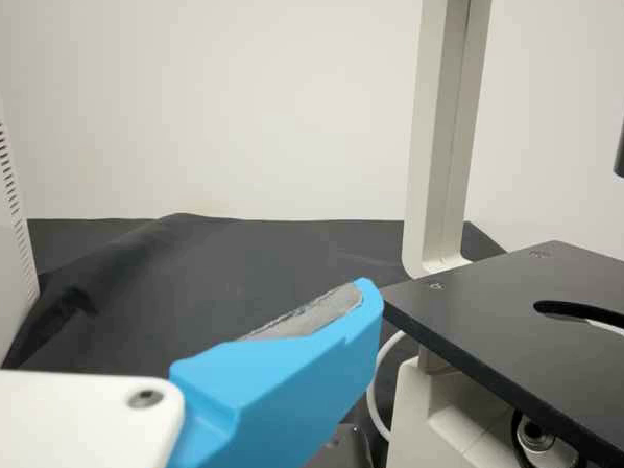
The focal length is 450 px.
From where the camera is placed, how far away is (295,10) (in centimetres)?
94.9

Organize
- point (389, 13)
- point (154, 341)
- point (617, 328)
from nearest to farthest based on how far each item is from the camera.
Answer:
point (617, 328) < point (154, 341) < point (389, 13)

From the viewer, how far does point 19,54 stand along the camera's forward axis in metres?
0.994

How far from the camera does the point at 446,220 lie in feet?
1.173

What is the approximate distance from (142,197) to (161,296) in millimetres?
470

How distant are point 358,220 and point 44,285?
2.220 ft

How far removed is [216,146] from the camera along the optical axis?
3.438ft

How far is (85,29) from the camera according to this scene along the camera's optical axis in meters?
0.973

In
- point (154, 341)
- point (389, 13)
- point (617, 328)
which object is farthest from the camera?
point (389, 13)

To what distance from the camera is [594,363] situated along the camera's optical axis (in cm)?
21.9

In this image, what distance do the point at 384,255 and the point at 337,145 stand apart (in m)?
0.299

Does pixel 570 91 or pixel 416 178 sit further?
pixel 570 91

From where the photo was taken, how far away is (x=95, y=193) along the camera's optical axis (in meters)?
1.099

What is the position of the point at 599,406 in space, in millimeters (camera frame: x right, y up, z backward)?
(118, -71, -190)

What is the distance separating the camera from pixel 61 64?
999mm

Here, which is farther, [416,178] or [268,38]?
[268,38]

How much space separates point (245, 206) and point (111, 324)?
0.525m

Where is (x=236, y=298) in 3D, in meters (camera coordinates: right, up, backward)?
(-0.117, -0.100, -0.704)

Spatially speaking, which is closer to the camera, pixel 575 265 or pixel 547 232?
pixel 575 265

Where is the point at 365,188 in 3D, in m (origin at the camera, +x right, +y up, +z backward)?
(0.128, 0.108, -1.080)

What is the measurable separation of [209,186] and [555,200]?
2.639 ft

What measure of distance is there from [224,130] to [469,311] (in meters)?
0.869

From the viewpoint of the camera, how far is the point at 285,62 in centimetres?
98.1
